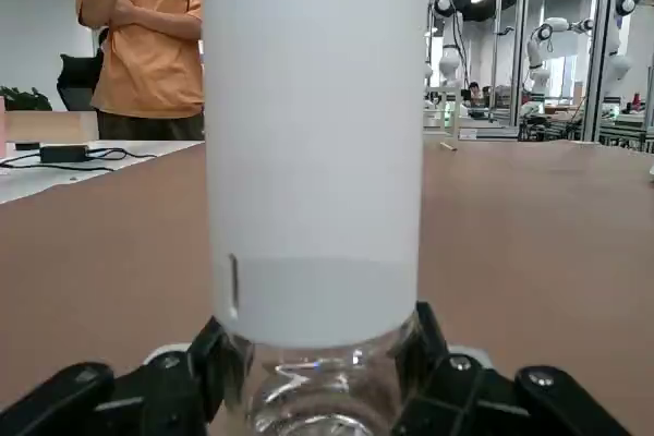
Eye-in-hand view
Prompt: Along the gripper frame's vertical axis, how far is the white lid @ (x=316, y=131) from where the gripper points? A rough figure will do. Tell me briefly.
Response: Approximately 0.07 m up.

Prompt: How far are the tips of the gripper jaws from the bottle @ (x=321, y=394)? A rough figure will do. Tell me briefly.
Response: Roughly 0.04 m.

